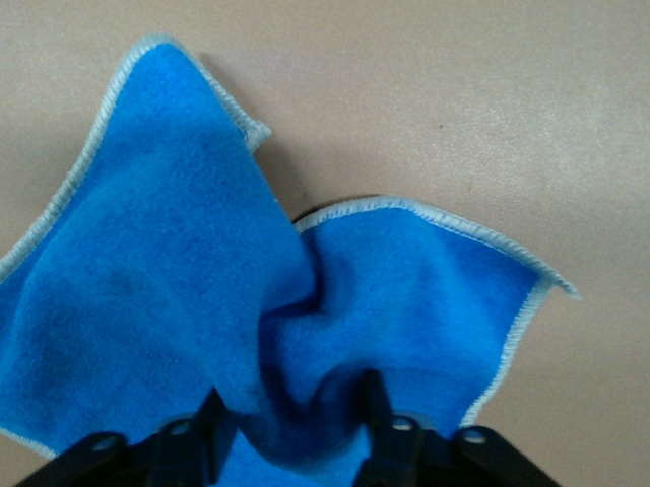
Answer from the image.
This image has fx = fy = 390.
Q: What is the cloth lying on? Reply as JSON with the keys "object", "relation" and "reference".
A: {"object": "cloth", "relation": "on", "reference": "flat surface"}
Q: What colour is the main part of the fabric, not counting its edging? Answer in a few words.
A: Bright blue
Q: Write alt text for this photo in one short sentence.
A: A rumpled cloth with a stitched border lies on a plain surface in front of two gripper fingers.
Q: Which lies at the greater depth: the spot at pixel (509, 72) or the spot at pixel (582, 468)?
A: The spot at pixel (582, 468).
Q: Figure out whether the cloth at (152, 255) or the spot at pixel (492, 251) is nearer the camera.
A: The cloth at (152, 255).
